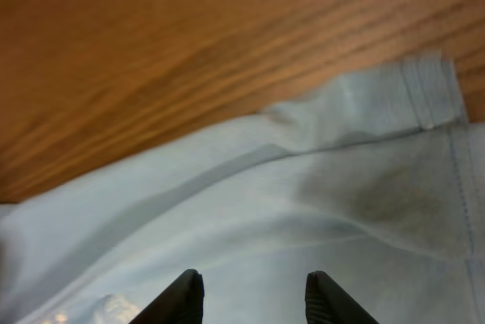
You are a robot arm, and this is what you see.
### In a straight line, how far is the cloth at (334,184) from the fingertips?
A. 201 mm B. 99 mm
B.

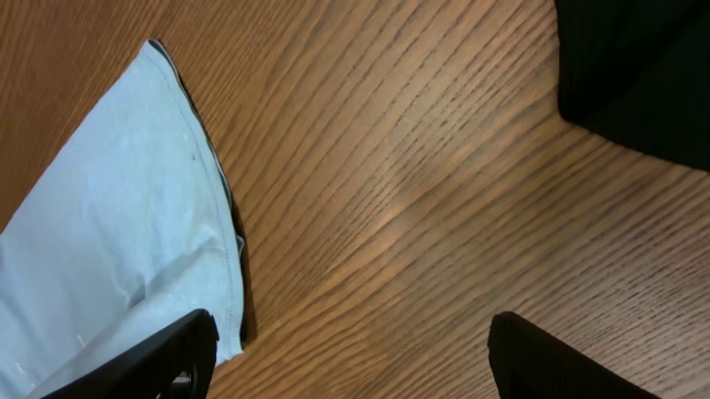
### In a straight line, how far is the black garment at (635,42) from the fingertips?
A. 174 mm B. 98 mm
A.

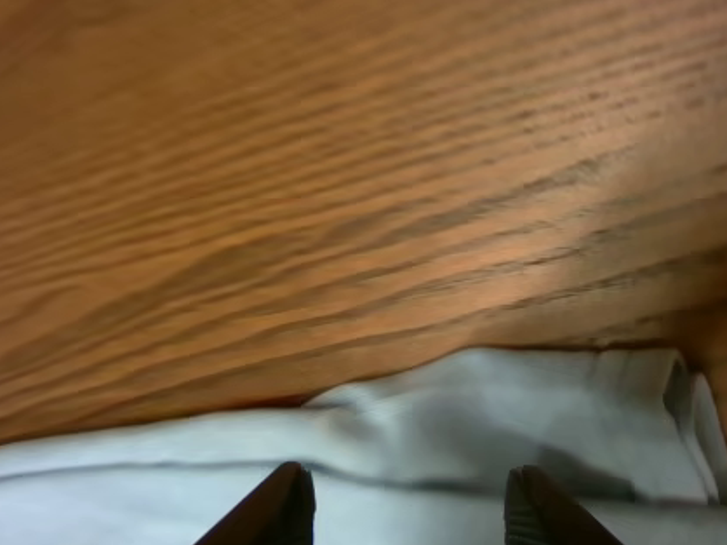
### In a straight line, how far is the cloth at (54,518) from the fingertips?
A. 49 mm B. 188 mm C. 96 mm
B.

